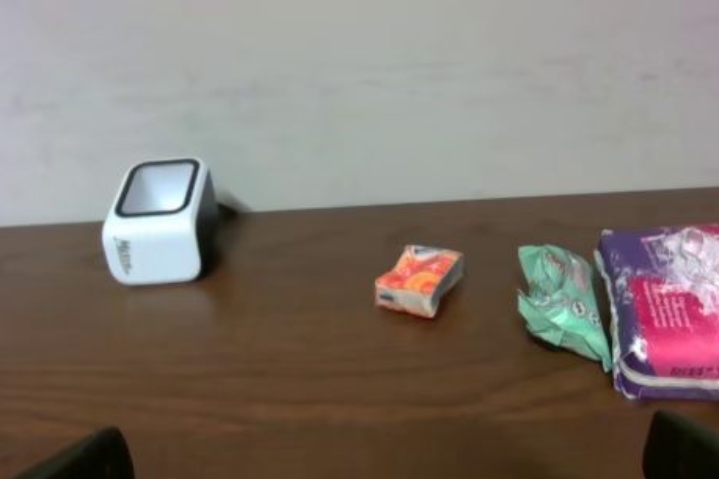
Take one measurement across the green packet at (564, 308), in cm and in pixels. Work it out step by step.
Physical size ≈ 5.1 cm
Endpoints: (525, 317), (595, 302)
Apparent size = √((595 - 525)² + (317 - 302)²) = 72 px
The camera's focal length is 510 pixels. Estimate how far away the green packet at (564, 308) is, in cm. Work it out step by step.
Distance = focal length × physical size / apparent size = 510 × 5.1 / 72 = 36.1 cm
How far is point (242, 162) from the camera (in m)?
0.600
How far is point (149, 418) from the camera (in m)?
0.342
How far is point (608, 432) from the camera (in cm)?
30.7
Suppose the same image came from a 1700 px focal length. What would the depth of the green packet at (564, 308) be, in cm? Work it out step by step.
Distance = focal length × physical size / apparent size = 1700 × 5.1 / 72 = 120.4 cm
